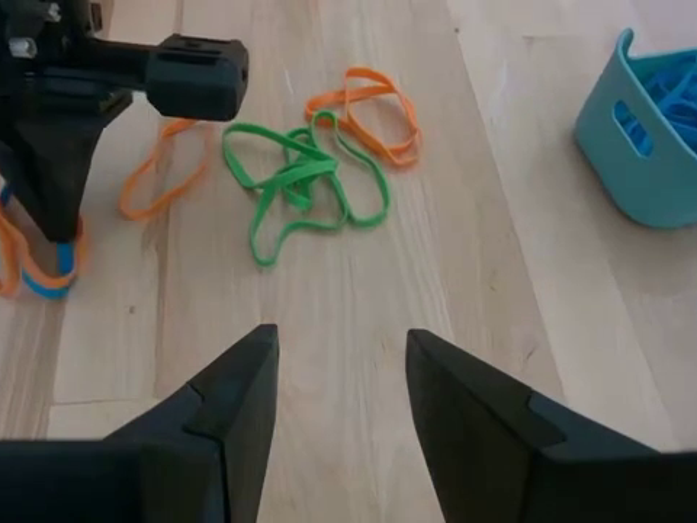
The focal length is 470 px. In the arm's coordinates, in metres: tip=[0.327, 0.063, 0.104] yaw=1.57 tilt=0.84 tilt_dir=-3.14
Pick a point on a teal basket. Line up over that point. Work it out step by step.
Teal basket: pixel (670, 189)
Where the gripper would land: (327, 421)
Error right in the picture ~ 0.169 m
Error up in the picture ~ 0.102 m
Picture right, in the arm's axes = (cos(yaw), sin(yaw)) = (cos(1.57), sin(1.57)) = (0.001, 1.000)
Picture up, in the arm's axes = (-sin(yaw), cos(yaw)) = (-1.000, 0.001)
Move = error right * picture right + error up * picture up = 0.169 * (0.001, 1.000) + 0.102 * (-1.000, 0.001) = (-0.102, 0.169) m
Goal = tip + move = (0.327, 0.063) + (-0.102, 0.169) = (0.225, 0.232) m
Distance to move = sqrt((-0.102)**2 + 0.169**2) = 0.197 m
Lined up before moving (within 0.02 m)? 0.197 >= 0.02, so no
